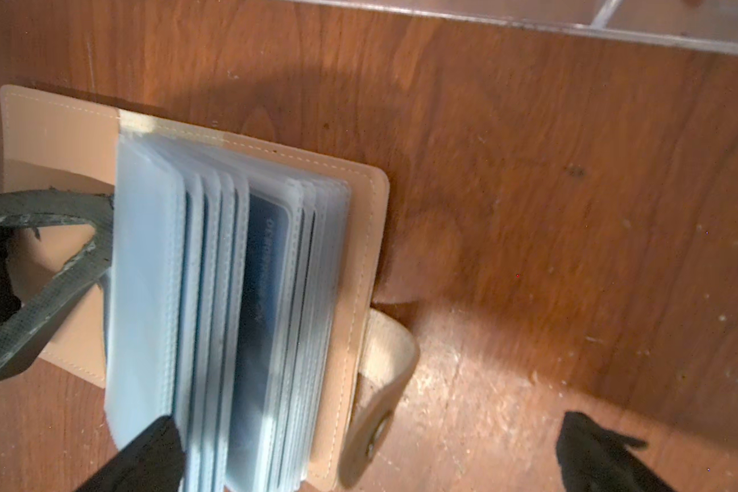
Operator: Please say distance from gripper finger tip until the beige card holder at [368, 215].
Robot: The beige card holder at [368, 215] sits 5.5 cm from the gripper's fingertips.
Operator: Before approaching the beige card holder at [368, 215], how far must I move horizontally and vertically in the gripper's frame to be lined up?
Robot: The in-plane displacement from the gripper axis to the beige card holder at [368, 215] amounts to 0.2 cm to the left and 3.9 cm up.
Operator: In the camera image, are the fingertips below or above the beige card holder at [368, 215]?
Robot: In the camera image, the fingertips are below the beige card holder at [368, 215].
